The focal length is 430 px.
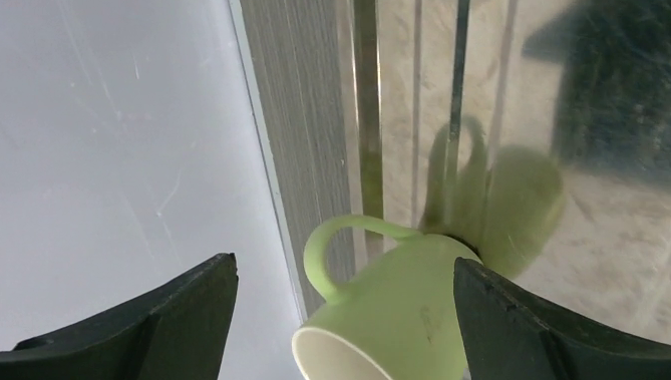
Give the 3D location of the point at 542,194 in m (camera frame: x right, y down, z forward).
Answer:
(0.100, 0.002, 0.205)

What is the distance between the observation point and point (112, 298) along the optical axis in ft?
1.019

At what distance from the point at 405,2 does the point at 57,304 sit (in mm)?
280

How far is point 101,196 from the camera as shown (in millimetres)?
284

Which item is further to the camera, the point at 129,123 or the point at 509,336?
the point at 129,123

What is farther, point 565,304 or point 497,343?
point 565,304

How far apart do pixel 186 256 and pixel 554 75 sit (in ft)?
0.944

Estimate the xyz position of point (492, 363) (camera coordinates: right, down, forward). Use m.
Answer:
(0.039, 0.043, 0.103)

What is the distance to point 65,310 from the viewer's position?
0.946ft

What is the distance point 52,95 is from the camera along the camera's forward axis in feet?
0.815

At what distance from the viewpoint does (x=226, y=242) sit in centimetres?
37.4

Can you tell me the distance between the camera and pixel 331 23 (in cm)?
23.9

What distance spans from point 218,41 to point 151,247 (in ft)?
0.512

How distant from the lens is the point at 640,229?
18.2cm

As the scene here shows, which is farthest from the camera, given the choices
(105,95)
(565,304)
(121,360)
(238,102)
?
(238,102)

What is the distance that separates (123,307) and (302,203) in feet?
0.811

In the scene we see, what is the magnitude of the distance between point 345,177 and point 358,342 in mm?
130

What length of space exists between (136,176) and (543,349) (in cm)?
28.2

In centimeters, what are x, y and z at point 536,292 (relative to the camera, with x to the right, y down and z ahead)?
(11.2, 5.7, 23.5)

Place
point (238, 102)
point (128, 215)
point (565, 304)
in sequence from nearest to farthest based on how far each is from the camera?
1. point (565, 304)
2. point (128, 215)
3. point (238, 102)

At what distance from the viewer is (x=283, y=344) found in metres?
0.486

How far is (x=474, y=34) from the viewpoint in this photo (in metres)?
0.190

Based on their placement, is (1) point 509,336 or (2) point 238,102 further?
(2) point 238,102
